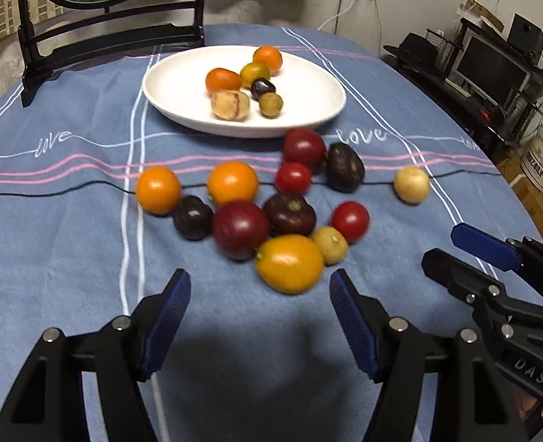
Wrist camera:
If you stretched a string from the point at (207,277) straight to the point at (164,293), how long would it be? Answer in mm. 74 mm
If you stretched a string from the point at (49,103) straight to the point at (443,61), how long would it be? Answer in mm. 1823 mm
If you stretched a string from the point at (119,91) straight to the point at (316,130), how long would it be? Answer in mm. 272 mm
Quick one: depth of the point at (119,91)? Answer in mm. 279 mm
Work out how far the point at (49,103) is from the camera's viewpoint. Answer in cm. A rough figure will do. 26 cm
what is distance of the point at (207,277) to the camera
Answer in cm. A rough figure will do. 17 cm
